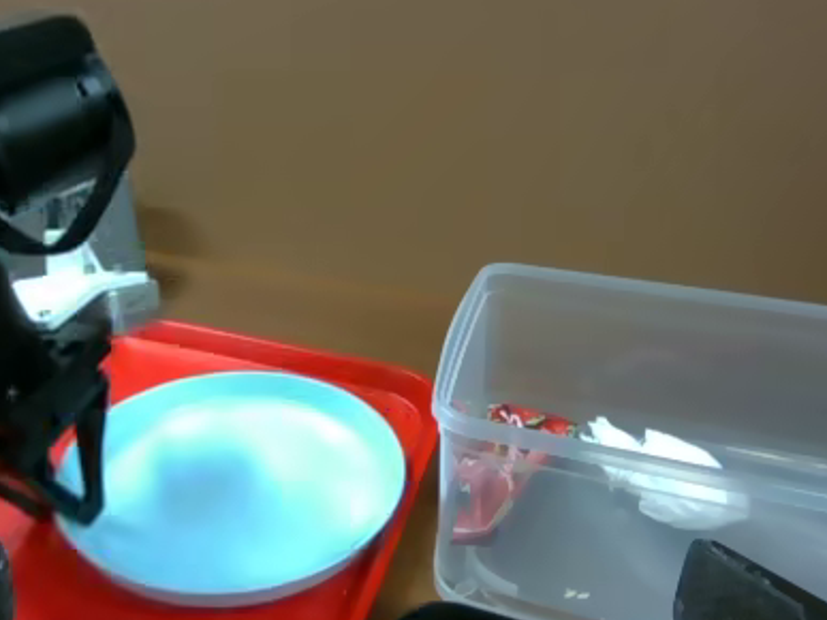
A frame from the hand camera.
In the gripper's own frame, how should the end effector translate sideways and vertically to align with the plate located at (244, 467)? 2.3 in to the left; 6.8 in down
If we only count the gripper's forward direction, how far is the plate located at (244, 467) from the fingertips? 10.0 in
